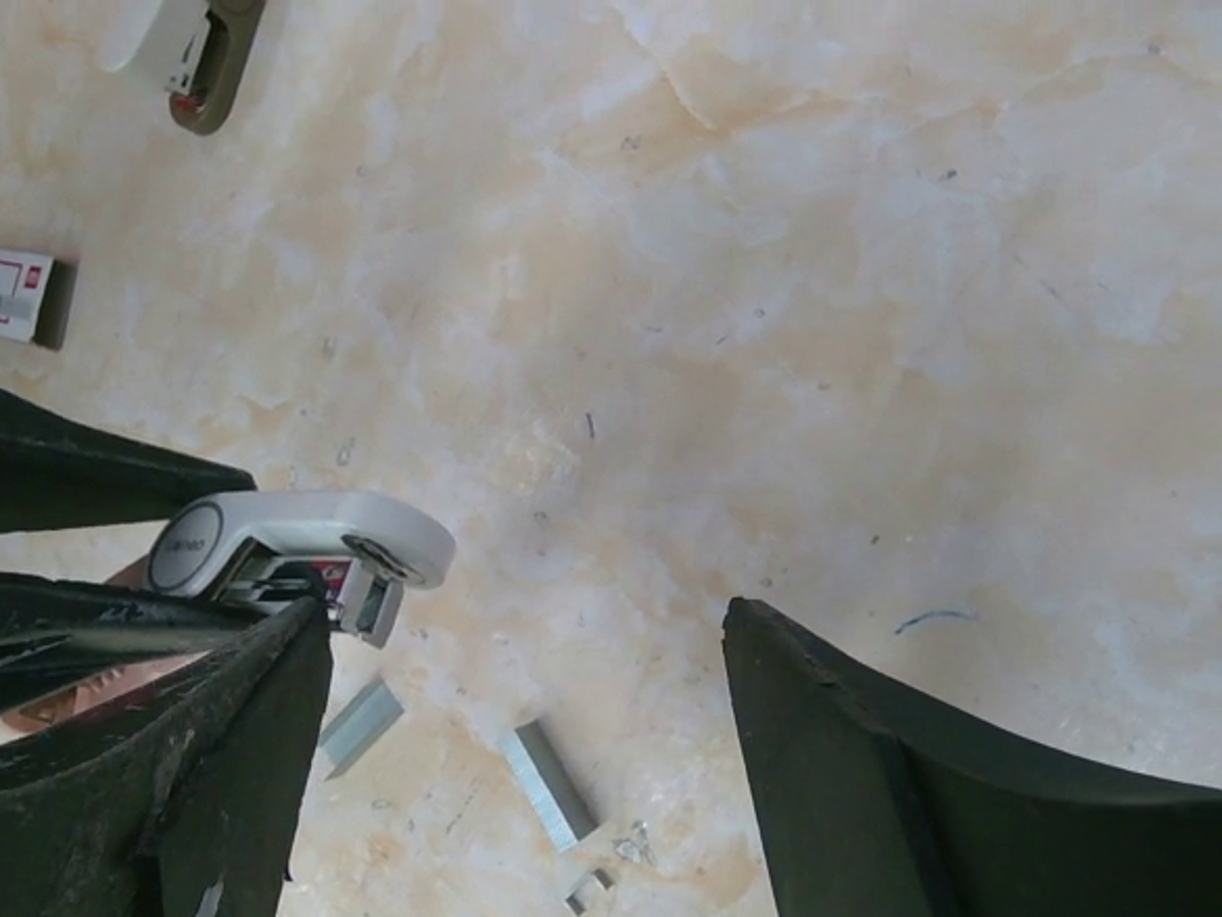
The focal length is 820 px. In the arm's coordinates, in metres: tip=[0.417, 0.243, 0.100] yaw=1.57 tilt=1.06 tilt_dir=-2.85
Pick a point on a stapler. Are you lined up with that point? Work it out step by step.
Stapler: pixel (184, 46)
Where the gripper would land if lowered straight down: (672, 611)
Offset right in the image ≈ -0.174 m
Offset up in the image ≈ 0.202 m
Image right, in the arm's axes = (cos(yaw), sin(yaw)) = (cos(1.57), sin(1.57)) = (0.001, 1.000)
Image up, in the arm's axes = (-sin(yaw), cos(yaw)) = (-1.000, 0.001)
Move = offset right × image right + offset up × image up = -0.174 × (0.001, 1.000) + 0.202 × (-1.000, 0.001) = (-0.202, -0.174) m
New position = tip + move = (0.417, 0.243) + (-0.202, -0.174) = (0.215, 0.069) m
Length of the move = √((-0.202)² + (-0.174)²) = 0.267 m
Lined up (within 0.02 m)? 0.267 ≥ 0.02, so no
